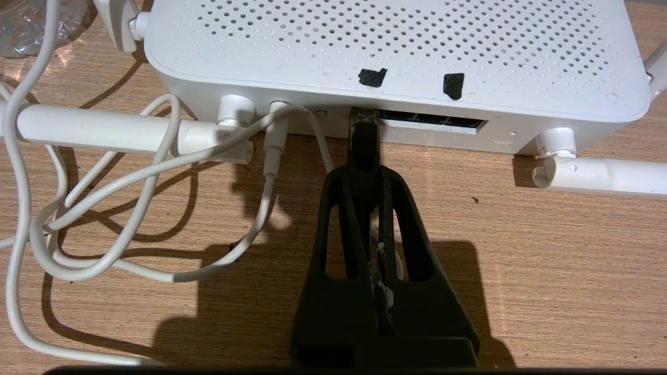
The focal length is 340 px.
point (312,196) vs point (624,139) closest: point (312,196)
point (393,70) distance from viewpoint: 12.5 cm
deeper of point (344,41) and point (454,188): point (454,188)
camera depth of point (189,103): 13.7 cm
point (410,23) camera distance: 13.2 cm
